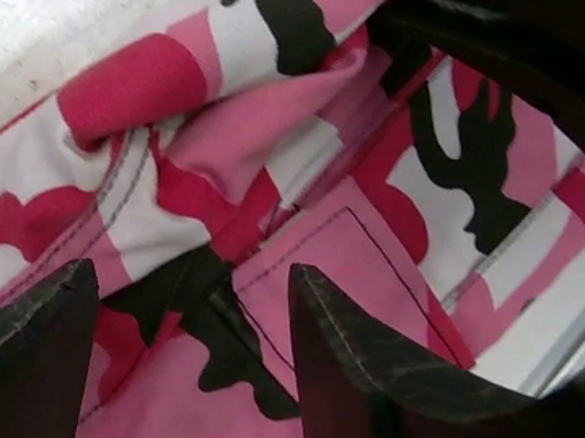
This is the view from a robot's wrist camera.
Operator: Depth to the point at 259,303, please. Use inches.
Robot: 8 inches
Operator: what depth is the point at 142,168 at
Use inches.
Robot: 7 inches
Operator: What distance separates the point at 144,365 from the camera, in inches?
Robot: 8 inches
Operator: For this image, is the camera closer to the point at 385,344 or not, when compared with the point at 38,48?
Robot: yes
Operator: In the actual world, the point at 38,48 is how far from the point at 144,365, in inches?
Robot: 4 inches
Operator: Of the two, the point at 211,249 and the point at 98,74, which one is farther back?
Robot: the point at 211,249
